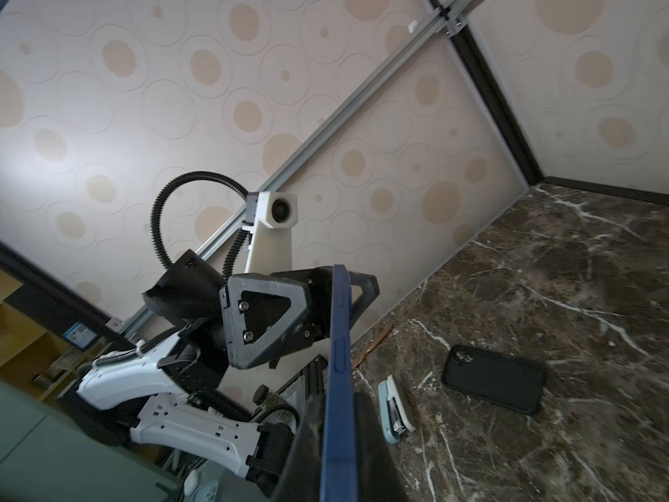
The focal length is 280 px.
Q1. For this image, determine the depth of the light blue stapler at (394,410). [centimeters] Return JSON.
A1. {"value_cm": 49.5}

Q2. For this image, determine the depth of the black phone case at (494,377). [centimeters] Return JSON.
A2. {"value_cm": 43.2}

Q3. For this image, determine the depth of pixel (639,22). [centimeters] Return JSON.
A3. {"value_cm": 34.1}

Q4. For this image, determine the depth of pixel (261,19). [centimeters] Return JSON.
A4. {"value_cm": 55.2}

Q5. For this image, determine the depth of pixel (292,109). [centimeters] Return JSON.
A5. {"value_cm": 60.7}

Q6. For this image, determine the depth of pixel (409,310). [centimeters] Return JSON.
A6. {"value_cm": 67.6}

